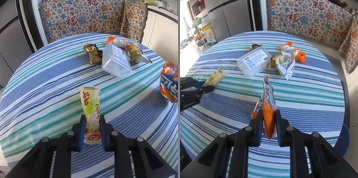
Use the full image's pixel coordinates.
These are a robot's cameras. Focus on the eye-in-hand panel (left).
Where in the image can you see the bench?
[91, 20]

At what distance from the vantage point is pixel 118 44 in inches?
9.85

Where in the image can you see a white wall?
(169, 35)

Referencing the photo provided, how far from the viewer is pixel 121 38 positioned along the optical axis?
0.340 m

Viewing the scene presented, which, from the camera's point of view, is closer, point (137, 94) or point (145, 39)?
point (137, 94)

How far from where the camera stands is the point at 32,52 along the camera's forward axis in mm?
743

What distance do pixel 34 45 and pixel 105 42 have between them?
0.819 meters

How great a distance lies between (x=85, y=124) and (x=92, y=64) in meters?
0.159

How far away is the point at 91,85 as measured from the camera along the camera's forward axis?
0.172 meters

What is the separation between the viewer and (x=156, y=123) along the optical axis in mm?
114

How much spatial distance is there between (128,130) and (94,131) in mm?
64

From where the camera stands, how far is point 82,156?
0.315 ft

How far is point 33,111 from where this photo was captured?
14.3 centimetres

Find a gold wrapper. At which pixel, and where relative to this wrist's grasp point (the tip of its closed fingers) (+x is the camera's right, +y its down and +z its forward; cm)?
[93,53], offset (0.6, -13.8, 8.4)

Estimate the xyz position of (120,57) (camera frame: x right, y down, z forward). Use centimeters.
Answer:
(7.0, -7.0, 16.7)

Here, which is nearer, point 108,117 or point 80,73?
point 108,117

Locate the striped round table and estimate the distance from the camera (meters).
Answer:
[45,85], 0.182 meters

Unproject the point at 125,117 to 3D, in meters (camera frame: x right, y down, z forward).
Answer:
(0.063, 0.048, 0.130)

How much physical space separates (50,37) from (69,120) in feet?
3.195

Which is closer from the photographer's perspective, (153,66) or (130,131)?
(130,131)

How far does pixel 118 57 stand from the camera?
16.1 centimetres
